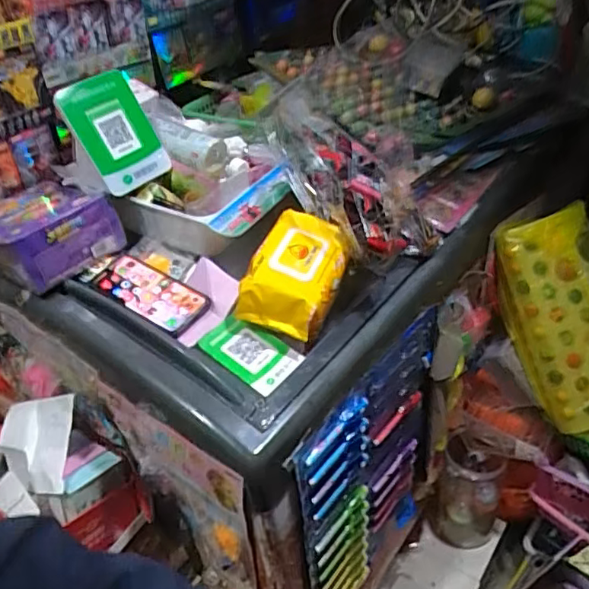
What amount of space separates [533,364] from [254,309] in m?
0.617

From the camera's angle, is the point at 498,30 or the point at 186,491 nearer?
the point at 186,491

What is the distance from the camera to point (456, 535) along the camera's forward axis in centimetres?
123.9

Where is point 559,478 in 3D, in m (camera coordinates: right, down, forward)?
(0.513, 0.355, 1.096)

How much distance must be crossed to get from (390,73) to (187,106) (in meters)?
0.403

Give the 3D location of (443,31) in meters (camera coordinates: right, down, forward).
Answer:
(0.321, -0.567, 1.224)

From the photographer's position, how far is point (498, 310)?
106.9cm

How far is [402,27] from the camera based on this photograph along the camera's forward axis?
122.6 cm

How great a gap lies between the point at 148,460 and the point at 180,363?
16.0cm

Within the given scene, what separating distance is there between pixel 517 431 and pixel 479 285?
31.7cm

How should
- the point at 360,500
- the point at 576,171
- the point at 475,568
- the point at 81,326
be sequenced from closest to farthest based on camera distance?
the point at 81,326, the point at 360,500, the point at 475,568, the point at 576,171

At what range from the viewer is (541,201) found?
3.923 ft

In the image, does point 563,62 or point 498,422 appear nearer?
point 498,422

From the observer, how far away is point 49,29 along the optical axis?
0.811 metres

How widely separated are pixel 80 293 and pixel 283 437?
0.337 meters

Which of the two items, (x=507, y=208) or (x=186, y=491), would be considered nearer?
(x=186, y=491)

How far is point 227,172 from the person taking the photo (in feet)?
2.681

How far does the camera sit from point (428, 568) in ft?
3.908

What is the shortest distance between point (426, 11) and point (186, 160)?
75.7 cm

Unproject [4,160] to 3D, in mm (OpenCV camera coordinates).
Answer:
(-419, -193, 818)

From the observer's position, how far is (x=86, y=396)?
0.754 m

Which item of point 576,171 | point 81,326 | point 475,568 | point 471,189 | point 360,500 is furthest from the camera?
point 576,171

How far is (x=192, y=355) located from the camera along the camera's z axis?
694mm
